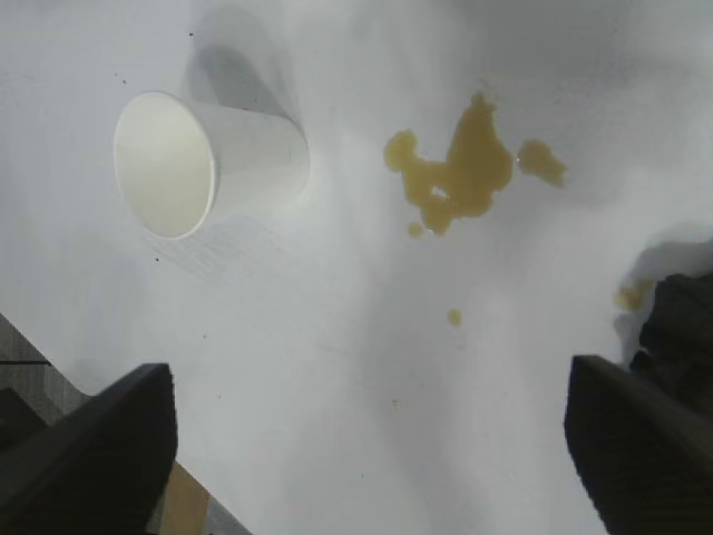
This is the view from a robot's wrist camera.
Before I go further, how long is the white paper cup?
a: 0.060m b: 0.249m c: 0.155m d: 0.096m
d: 0.096m
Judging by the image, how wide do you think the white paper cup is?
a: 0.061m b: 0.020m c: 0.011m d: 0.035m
a: 0.061m
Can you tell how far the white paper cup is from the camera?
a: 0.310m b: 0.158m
a: 0.310m
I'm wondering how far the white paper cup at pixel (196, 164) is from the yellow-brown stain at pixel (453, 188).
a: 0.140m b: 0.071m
a: 0.140m
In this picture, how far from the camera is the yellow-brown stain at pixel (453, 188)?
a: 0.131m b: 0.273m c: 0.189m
b: 0.273m
